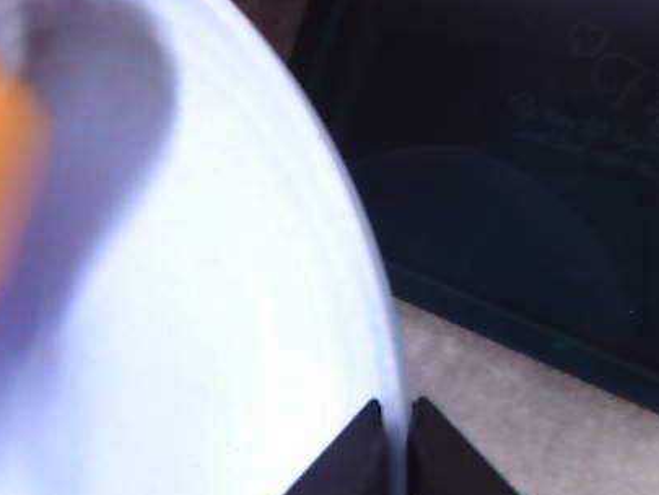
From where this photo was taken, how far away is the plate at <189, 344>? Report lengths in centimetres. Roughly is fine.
14 centimetres
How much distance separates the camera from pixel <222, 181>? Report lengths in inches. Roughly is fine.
5 inches
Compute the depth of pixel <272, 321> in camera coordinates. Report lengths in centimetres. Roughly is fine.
13 centimetres
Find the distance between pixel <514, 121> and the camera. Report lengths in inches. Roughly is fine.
9 inches
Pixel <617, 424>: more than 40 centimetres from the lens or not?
no
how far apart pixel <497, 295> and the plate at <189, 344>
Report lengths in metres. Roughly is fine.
0.12 metres
